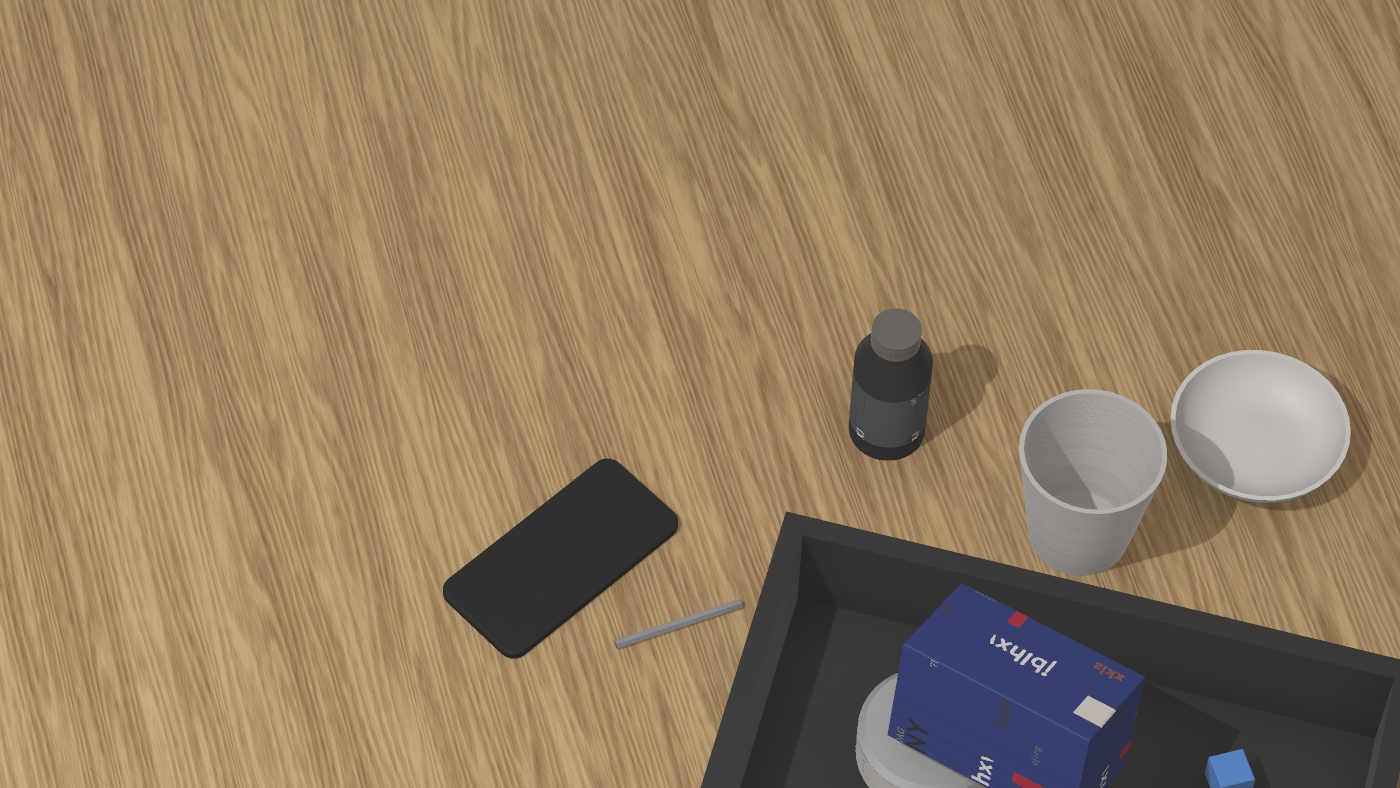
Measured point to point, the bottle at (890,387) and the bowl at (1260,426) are 0.25 meters apart.
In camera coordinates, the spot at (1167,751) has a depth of 2.38 meters.
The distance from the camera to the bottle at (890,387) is 2.43 meters.
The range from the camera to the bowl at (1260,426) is 2.50 meters.
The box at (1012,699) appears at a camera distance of 2.25 meters.
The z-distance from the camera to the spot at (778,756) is 2.37 meters.
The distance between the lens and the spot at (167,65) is 2.65 meters.
